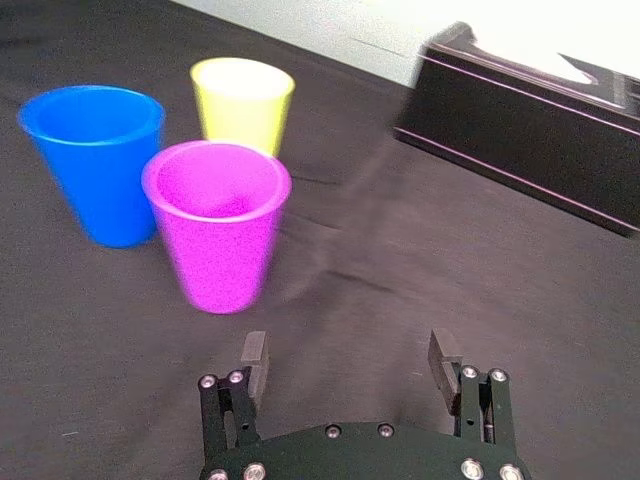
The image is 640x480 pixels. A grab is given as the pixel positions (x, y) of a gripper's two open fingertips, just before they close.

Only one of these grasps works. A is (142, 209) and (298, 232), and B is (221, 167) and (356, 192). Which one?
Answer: A

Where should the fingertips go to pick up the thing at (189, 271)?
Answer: [[131, 224], [300, 222]]

